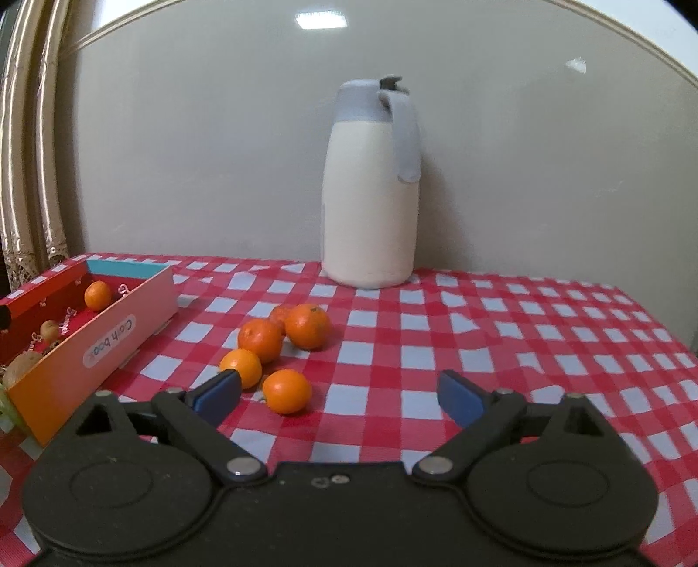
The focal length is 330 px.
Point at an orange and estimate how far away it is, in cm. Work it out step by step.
Position in the image: (287, 391)
Opposite edges: (280, 370), (294, 412)
Size in pixels = sqrt((294 - 280)**2 + (412 - 370)**2) = 44 px
Physical size ~ 3.0 cm
Depth = focal length * physical size / size in pixels = 330 * 3.0 / 44 = 22.5 cm
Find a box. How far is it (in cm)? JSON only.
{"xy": [103, 339], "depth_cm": 22.1}
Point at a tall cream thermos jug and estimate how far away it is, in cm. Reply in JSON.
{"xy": [371, 164], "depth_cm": 34.8}
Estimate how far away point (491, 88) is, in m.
0.392
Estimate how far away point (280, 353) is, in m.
0.267
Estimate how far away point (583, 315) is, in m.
0.350
